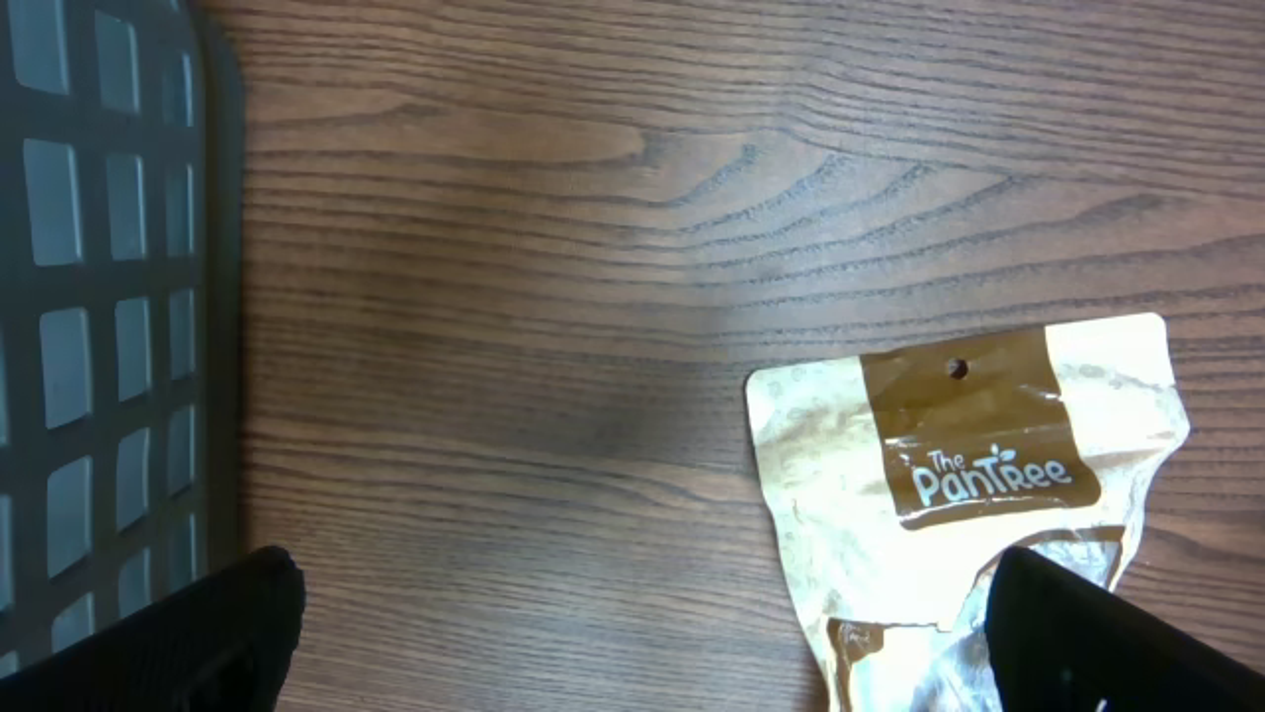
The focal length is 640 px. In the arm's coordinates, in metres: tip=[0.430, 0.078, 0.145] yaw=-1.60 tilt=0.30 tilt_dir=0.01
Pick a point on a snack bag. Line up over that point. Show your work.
Snack bag: pixel (959, 447)
Where the gripper would land: (634, 382)
Offset right in the image ≈ 0.121 m
Offset up in the image ≈ -0.020 m
Image right, in the arm's axes = (cos(yaw), sin(yaw)) = (cos(-1.60), sin(-1.60)) = (-0.029, -1.000)
Image up, in the arm's axes = (-sin(yaw), cos(yaw)) = (1.000, -0.029)
Move = offset right × image right + offset up × image up = 0.121 × (-0.029, -1.000) + (-0.020) × (1.000, -0.029) = (-0.024, -0.120) m
New position = tip + move = (0.430, 0.078) + (-0.024, -0.120) = (0.406, -0.042) m
Distance to move = √((-0.024)² + (-0.120)²) = 0.122 m
Already lined up (within 0.02 m)? 0.122 ≥ 0.02, so no
